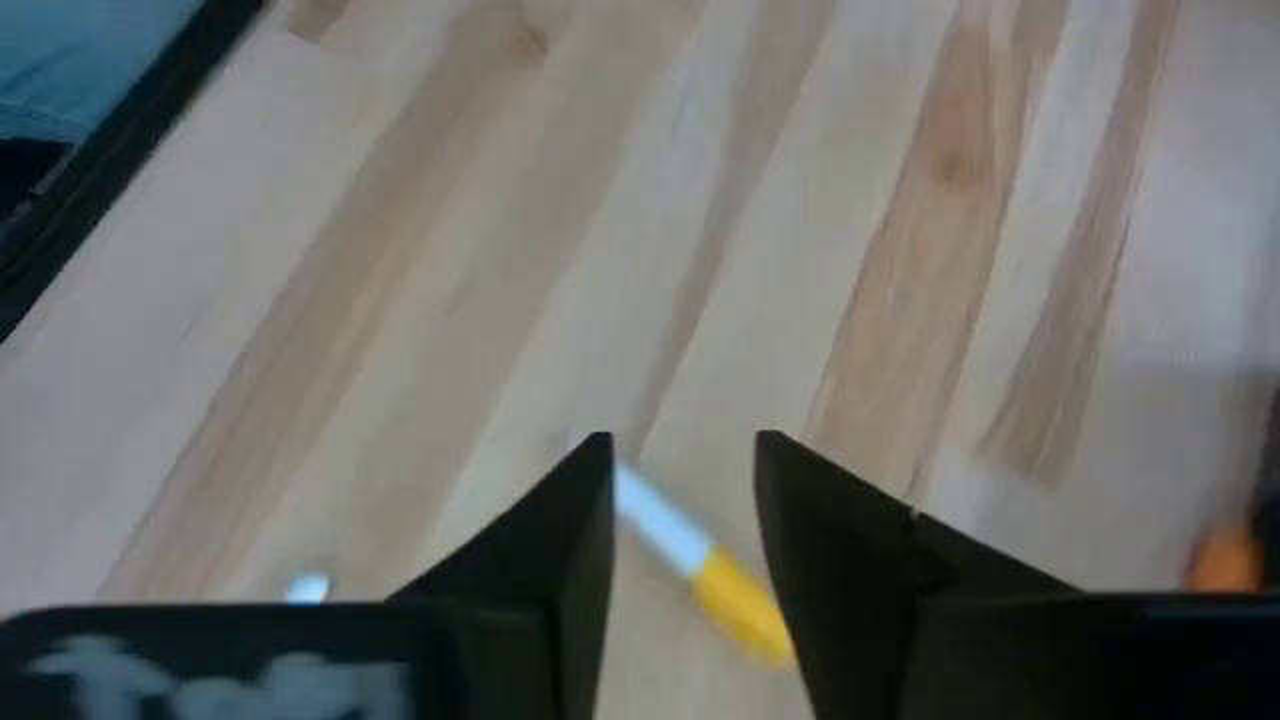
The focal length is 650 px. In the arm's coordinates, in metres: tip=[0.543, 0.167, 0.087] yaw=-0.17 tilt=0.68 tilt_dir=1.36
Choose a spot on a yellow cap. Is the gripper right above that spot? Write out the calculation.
Yellow cap: at (705, 577)
Spot straight below the gripper: (663, 513)
Error right in the picture ≈ 0.011 m
Error up in the picture ≈ -0.016 m
Picture right, in the arm's axes = (cos(yaw), sin(yaw)) = (cos(-0.17), sin(-0.17)) = (0.986, -0.169)
Picture up, in the arm's axes = (-sin(yaw), cos(yaw)) = (0.169, 0.986)
Move = error right × picture right + error up × picture up = 0.011 × (0.986, -0.169) + (-0.016) × (0.169, 0.986) = (0.008, -0.018) m
New position = tip + move = (0.543, 0.167) + (0.008, -0.018) = (0.551, 0.149) m
Distance to move = √(0.008² + (-0.018)²) = 0.01970 m
Lined up (within 0.02 m)? 0.01970 < 0.02, so yes
